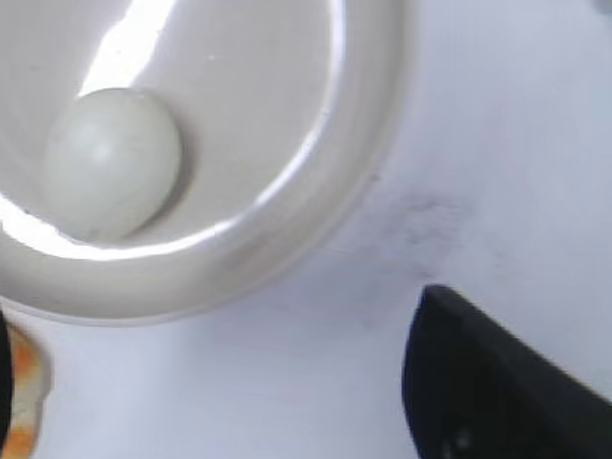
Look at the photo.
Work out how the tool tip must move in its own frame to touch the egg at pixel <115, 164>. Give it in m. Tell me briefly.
Move the gripper 0.031m left, 0.022m down and 0.140m forward.
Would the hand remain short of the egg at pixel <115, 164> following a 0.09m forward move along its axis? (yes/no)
yes
